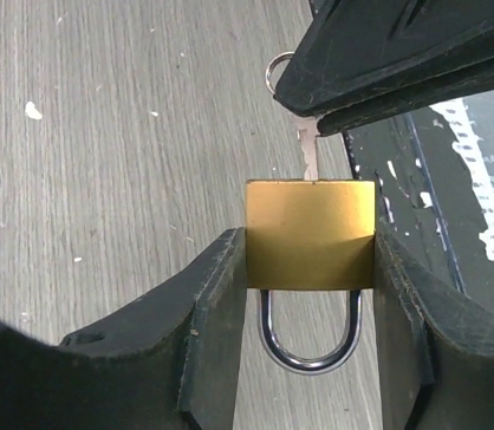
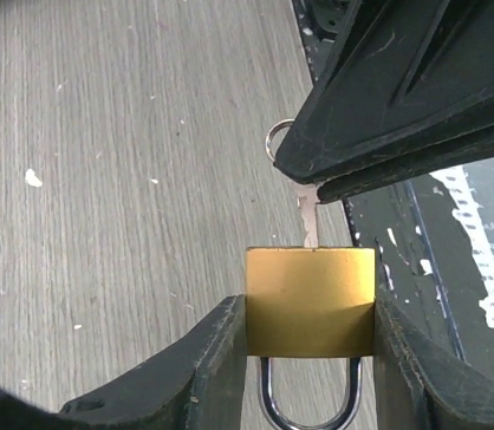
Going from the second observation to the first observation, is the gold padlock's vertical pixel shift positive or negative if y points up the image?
positive
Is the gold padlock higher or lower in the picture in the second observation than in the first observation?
lower
